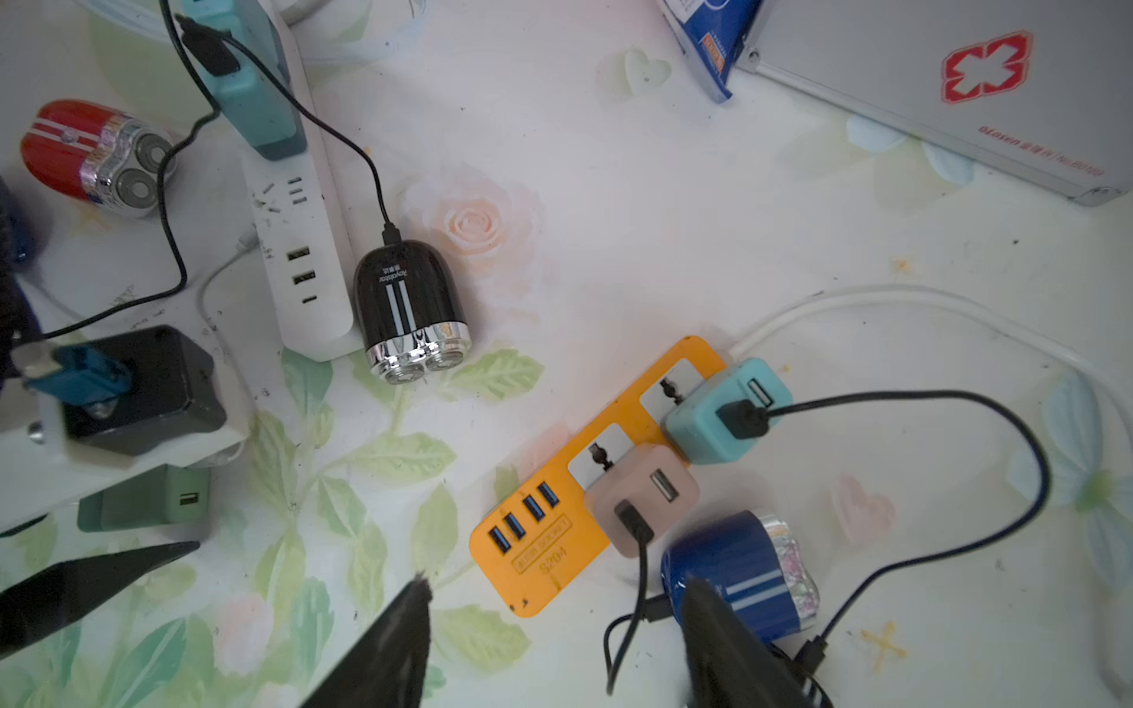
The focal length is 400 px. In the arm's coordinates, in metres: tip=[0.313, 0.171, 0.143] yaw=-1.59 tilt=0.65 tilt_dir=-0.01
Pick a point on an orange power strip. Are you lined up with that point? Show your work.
Orange power strip: pixel (533, 545)
Where the gripper would land, going straight down: (559, 520)
Gap right in the image ≈ -0.013 m
Gap up in the image ≈ -0.011 m
Image right, in the arm's axes = (cos(yaw), sin(yaw)) = (cos(-1.59), sin(-1.59)) = (-0.019, -1.000)
Image up, in the arm's axes = (-sin(yaw), cos(yaw)) = (1.000, -0.019)
Move = gap right × image right + gap up × image up = -0.013 × (-0.019, -1.000) + (-0.011) × (1.000, -0.019) = (-0.011, 0.013) m
Goal = tip + move = (0.313, 0.171) + (-0.011, 0.013) = (0.302, 0.184) m
Length of the move = √((-0.011)² + 0.013²) = 0.017 m
Lined up (within 0.02 m)? 0.017 < 0.02, so yes
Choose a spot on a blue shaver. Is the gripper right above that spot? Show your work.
Blue shaver: pixel (736, 569)
Where the gripper would land, going straight down: (559, 520)
Gap right in the image ≈ 0.086 m
Gap up in the image ≈ -0.020 m
Image right, in the arm's axes = (cos(yaw), sin(yaw)) = (cos(-1.59), sin(-1.59)) = (-0.019, -1.000)
Image up, in the arm's axes = (-sin(yaw), cos(yaw)) = (1.000, -0.019)
Move = gap right × image right + gap up × image up = 0.086 × (-0.019, -1.000) + (-0.020) × (1.000, -0.019) = (-0.022, -0.086) m
Goal = tip + move = (0.313, 0.171) + (-0.022, -0.086) = (0.291, 0.085) m
Length of the move = √((-0.022)² + (-0.086)²) = 0.089 m
Lined up (within 0.02 m)? 0.089 ≥ 0.02, so no
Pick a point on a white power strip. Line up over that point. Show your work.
White power strip: pixel (301, 245)
Where the gripper would land, going straight down: (559, 520)
Gap right in the image ≈ -0.149 m
Gap up in the image ≈ 0.137 m
Image right, in the arm's axes = (cos(yaw), sin(yaw)) = (cos(-1.59), sin(-1.59)) = (-0.019, -1.000)
Image up, in the arm's axes = (-sin(yaw), cos(yaw)) = (1.000, -0.019)
Move = gap right × image right + gap up × image up = -0.149 × (-0.019, -1.000) + 0.137 × (1.000, -0.019) = (0.140, 0.146) m
Goal = tip + move = (0.313, 0.171) + (0.140, 0.146) = (0.453, 0.317) m
Length of the move = √(0.140² + 0.146²) = 0.202 m
Already lined up (within 0.02 m)? 0.202 ≥ 0.02, so no
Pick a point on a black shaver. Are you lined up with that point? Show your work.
Black shaver: pixel (408, 307)
Where the gripper would land, going straight down: (559, 520)
Gap right in the image ≈ -0.082 m
Gap up in the image ≈ 0.101 m
Image right, in the arm's axes = (cos(yaw), sin(yaw)) = (cos(-1.59), sin(-1.59)) = (-0.019, -1.000)
Image up, in the arm's axes = (-sin(yaw), cos(yaw)) = (1.000, -0.019)
Move = gap right × image right + gap up × image up = -0.082 × (-0.019, -1.000) + 0.101 × (1.000, -0.019) = (0.103, 0.080) m
Goal = tip + move = (0.313, 0.171) + (0.103, 0.080) = (0.416, 0.251) m
Length of the move = √(0.103² + 0.080²) = 0.130 m
Lined up (within 0.02 m)? 0.130 ≥ 0.02, so no
